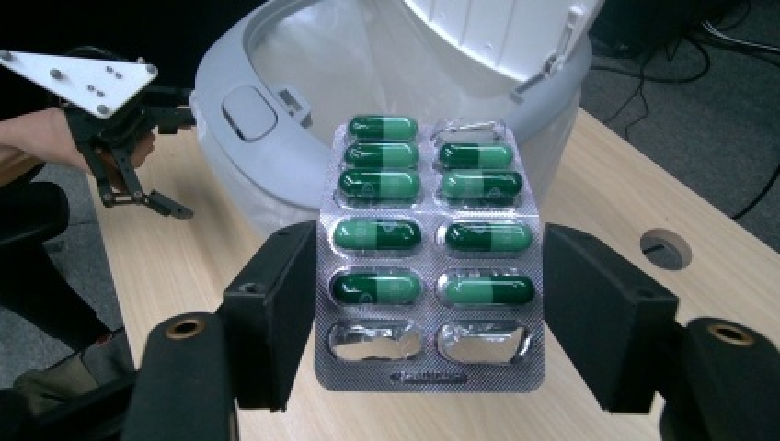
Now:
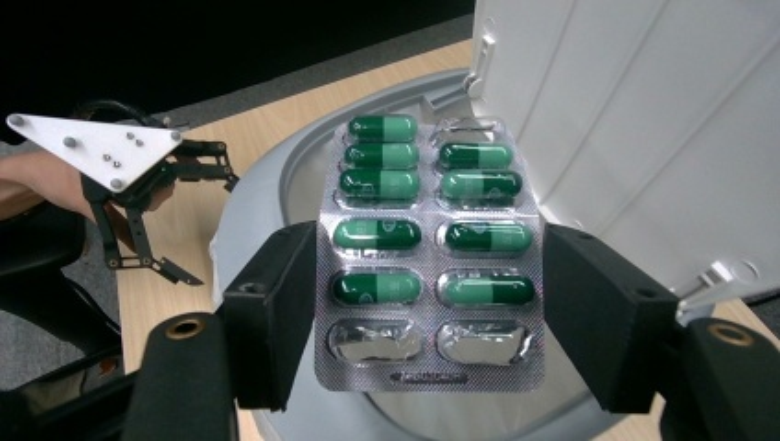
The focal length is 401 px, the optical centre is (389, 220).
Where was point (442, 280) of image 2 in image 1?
moved
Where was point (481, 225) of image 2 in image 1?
moved
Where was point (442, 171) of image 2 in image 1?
moved
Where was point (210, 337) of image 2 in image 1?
on the gripper
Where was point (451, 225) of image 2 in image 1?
moved
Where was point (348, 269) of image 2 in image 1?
moved
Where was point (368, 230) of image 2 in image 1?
moved
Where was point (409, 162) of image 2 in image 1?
moved
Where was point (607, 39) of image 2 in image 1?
out of view
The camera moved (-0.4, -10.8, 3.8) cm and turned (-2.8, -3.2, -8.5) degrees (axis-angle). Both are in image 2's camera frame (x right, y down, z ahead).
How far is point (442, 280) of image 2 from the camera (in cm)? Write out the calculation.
In image 1: it moved, so can't triangulate
Depth by eye ≈ 8.3 cm
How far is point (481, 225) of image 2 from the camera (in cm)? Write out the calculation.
In image 1: it moved, so can't triangulate
Depth by eye ≈ 8.5 cm
